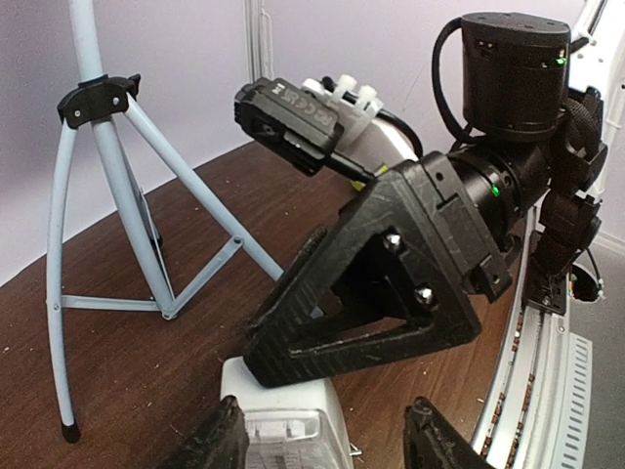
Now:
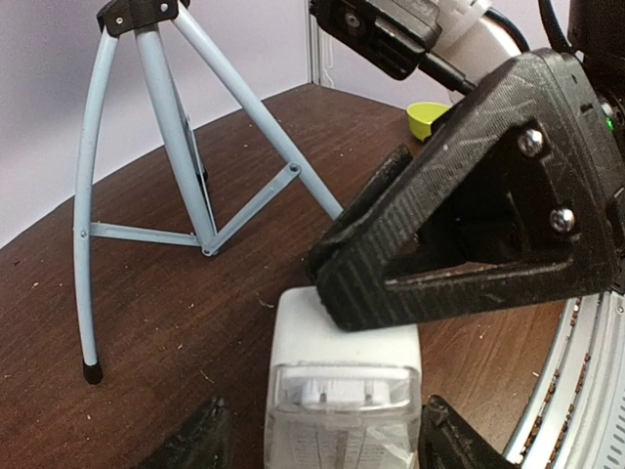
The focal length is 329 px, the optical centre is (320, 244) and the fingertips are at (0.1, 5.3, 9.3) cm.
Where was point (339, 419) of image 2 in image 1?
[270, 448]
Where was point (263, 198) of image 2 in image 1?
[213, 267]
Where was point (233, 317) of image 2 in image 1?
[196, 374]
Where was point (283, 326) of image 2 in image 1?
[226, 386]
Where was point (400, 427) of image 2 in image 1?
[316, 450]
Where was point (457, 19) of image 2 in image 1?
[354, 121]
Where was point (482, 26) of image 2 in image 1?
[375, 126]
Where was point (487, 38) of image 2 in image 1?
[380, 135]
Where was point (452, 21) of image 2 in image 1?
[351, 122]
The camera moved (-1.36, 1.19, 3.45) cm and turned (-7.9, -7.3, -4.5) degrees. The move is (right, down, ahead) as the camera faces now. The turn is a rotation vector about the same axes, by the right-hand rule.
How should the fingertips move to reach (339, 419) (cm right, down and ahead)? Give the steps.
In image 1: (270, 448)
Lens distortion: too large to triangulate
Depth by eye ≈ 7.0 cm
Right of the camera ≈ 0.4 cm
Down from the camera ≈ 4.2 cm
From the fingertips = (right, down, depth) − fingertips = (0.4, 4.2, 7.0) − (0.1, 5.3, 9.3) = (0.3, -1.1, -2.3) cm
Would the fingertips close on that exact spot? no
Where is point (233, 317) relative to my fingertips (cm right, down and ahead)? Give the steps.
In image 1: (196, 374)
Lens distortion: too large to triangulate
Depth by eye ≈ 31.2 cm
Right of the camera ≈ -8.6 cm
Down from the camera ≈ 7.2 cm
From the fingertips = (right, down, depth) − fingertips = (-8.6, 7.2, 31.2) − (0.1, 5.3, 9.3) = (-8.7, 1.9, 21.9) cm
Would the fingertips close on that exact spot? no
